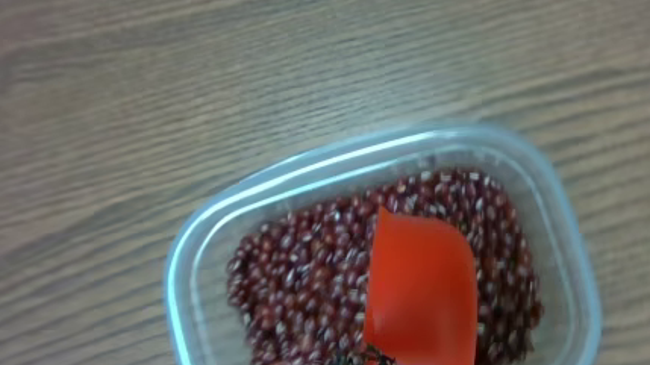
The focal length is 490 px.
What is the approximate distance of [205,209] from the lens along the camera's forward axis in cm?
19.3

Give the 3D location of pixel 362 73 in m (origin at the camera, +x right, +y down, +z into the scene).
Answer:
(0.021, -0.058, 0.265)

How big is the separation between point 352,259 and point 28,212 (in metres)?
0.191

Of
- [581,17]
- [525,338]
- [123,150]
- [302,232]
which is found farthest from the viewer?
[123,150]

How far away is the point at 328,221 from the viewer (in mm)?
219

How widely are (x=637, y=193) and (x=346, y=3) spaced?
0.181 m

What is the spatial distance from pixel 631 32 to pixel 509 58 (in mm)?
64

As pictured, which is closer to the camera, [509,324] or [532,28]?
[509,324]

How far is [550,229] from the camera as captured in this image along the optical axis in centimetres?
17.7

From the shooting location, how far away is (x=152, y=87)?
0.285 m

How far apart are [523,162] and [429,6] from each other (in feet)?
0.401

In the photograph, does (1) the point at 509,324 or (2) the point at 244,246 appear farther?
(2) the point at 244,246

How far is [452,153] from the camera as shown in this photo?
20.1 centimetres

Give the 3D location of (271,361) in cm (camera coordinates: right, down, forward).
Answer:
(-2.3, 7.9, 21.7)

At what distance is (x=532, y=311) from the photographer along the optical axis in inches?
7.57

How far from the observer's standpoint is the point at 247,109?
27.4 cm

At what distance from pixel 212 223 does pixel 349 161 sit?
5.8cm

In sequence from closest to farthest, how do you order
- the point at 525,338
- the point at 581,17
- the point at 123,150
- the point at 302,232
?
1. the point at 525,338
2. the point at 302,232
3. the point at 581,17
4. the point at 123,150

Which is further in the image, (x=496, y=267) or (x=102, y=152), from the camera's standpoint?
(x=102, y=152)

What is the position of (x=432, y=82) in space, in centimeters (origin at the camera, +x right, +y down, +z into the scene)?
(5.7, -5.2, 25.7)

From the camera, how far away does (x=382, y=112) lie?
260 mm

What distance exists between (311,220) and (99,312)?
138mm

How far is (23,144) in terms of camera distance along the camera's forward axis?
0.294m
